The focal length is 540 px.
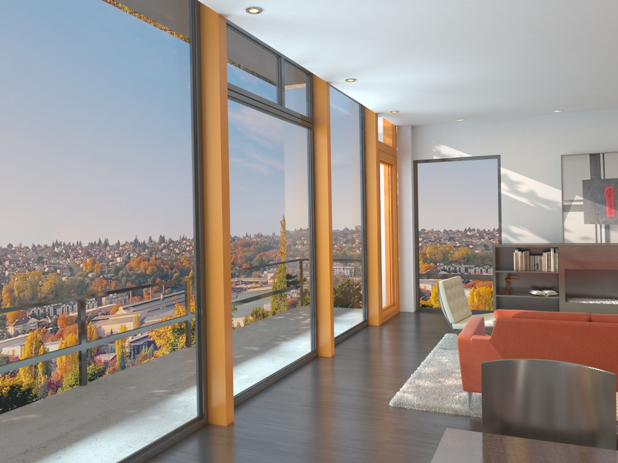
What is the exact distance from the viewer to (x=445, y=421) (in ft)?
13.4

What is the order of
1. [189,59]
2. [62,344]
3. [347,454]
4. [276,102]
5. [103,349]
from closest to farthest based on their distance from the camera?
[62,344]
[103,349]
[347,454]
[189,59]
[276,102]

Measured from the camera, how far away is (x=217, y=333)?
13.5ft

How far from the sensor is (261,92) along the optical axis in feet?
16.6

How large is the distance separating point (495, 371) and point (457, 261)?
6.95 m

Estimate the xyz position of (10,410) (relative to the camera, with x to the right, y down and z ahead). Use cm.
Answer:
(-148, 91, 265)

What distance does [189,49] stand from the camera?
404 centimetres

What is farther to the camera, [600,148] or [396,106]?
[600,148]

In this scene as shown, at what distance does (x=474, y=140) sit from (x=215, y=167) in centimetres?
582

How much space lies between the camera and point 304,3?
392 cm

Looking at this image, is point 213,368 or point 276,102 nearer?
point 213,368

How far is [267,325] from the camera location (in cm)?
512

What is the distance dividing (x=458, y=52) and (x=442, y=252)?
4.50 meters

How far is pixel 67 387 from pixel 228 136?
2373 millimetres

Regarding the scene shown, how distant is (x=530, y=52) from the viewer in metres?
5.17

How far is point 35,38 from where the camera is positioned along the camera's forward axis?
281cm

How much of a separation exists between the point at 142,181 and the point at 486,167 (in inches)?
258

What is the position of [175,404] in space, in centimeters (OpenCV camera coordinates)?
(-96, 127, 383)

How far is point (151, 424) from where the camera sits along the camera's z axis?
11.8 feet

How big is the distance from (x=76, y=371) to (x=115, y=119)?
5.01 ft

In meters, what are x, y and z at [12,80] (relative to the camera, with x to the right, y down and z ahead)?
(-1.49, -0.73, 2.68)

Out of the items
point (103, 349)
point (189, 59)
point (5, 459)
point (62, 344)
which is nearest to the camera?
point (5, 459)

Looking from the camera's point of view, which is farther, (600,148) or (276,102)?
(600,148)
